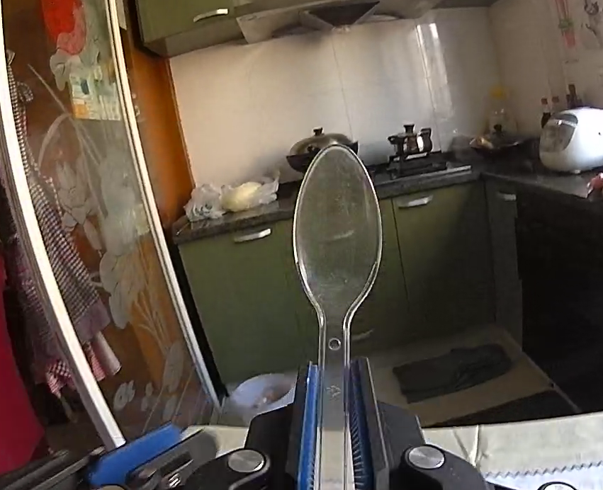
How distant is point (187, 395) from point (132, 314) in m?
0.447

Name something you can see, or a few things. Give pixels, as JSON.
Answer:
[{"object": "clear plastic spoon", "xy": [336, 243]}]

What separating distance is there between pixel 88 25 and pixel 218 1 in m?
0.629

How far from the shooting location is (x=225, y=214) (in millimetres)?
1880

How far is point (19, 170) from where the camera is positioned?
76.2 cm

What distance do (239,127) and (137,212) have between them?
0.850 metres

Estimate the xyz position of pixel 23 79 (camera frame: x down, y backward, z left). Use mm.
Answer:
(-395, -820, 653)

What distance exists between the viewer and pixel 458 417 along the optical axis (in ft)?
4.613

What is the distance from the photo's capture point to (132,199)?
1.430 meters

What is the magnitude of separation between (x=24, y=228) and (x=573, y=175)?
1.534 meters

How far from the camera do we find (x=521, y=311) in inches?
59.77

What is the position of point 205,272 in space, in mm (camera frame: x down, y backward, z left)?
(107, -1729, 385)

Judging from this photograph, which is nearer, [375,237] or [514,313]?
[375,237]

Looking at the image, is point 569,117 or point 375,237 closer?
point 375,237

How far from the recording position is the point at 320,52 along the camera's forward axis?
80.32 inches

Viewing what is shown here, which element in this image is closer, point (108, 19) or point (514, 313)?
point (108, 19)

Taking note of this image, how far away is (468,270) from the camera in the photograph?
174.7 cm

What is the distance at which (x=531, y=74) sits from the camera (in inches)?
70.26
